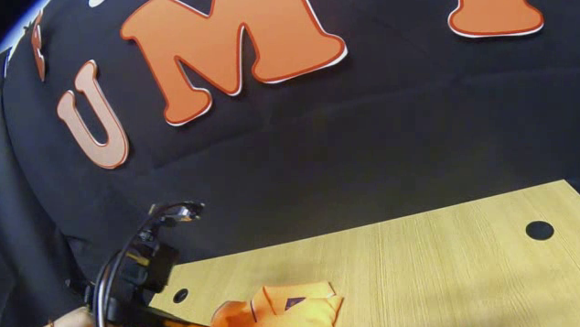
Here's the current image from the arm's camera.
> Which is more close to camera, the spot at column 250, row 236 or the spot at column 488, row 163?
Between the spot at column 250, row 236 and the spot at column 488, row 163, the one more in the foreground is the spot at column 488, row 163.
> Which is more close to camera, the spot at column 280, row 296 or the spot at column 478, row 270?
Between the spot at column 280, row 296 and the spot at column 478, row 270, the one more in the foreground is the spot at column 478, row 270.
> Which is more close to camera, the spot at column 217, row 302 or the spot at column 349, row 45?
Between the spot at column 217, row 302 and the spot at column 349, row 45, the one more in the foreground is the spot at column 349, row 45.
